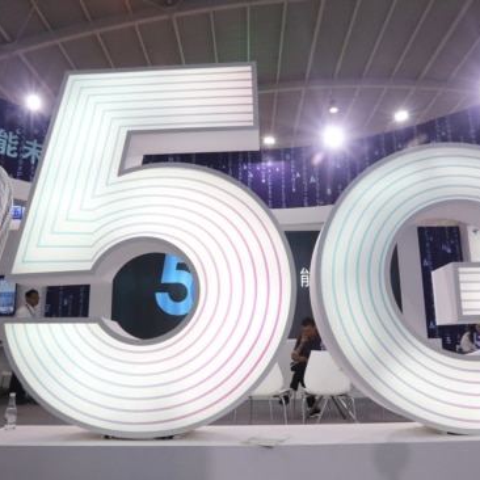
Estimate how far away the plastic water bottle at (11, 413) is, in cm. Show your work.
Edge pixels: (11, 392), (10, 429)
Real size: about 19.1 cm
Size in the image = sqrt((11 - 10)^2 + (429 - 392)^2) = 37 px
Focal length: about 480 px
Depth = focal length * real size / size in the image = 480 * 19.1 / 37 = 247.8 cm
